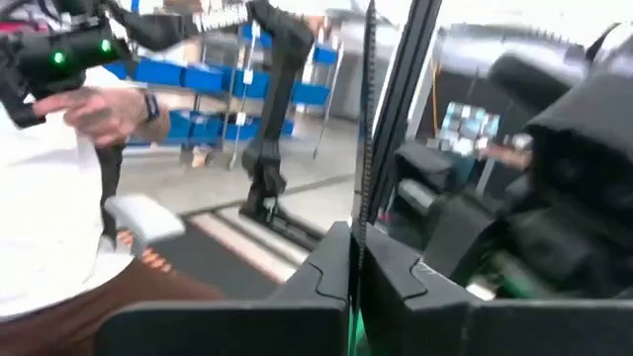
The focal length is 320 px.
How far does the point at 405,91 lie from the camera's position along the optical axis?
0.476 metres

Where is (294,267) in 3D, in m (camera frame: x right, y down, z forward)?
(-0.150, 0.560, 2.030)

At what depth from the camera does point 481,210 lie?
0.151m

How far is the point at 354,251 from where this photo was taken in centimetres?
8.6

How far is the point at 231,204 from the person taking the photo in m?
2.727

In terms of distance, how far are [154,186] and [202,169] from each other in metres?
0.719

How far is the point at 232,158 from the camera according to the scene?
375.0 cm

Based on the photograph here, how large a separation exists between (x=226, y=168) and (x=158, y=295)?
3121 mm

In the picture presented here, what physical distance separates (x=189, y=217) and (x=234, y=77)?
1.645 m

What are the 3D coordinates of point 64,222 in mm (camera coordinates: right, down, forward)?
(-438, 76, 549)

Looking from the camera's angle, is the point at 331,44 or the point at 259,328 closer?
the point at 259,328

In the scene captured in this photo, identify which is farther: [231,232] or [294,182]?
[294,182]

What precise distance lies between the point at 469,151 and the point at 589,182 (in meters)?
2.578

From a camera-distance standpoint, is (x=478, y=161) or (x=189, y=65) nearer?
(x=478, y=161)

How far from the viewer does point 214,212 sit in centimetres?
252.7

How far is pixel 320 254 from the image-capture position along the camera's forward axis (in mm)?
78

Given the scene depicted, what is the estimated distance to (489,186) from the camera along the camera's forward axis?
2.412 m

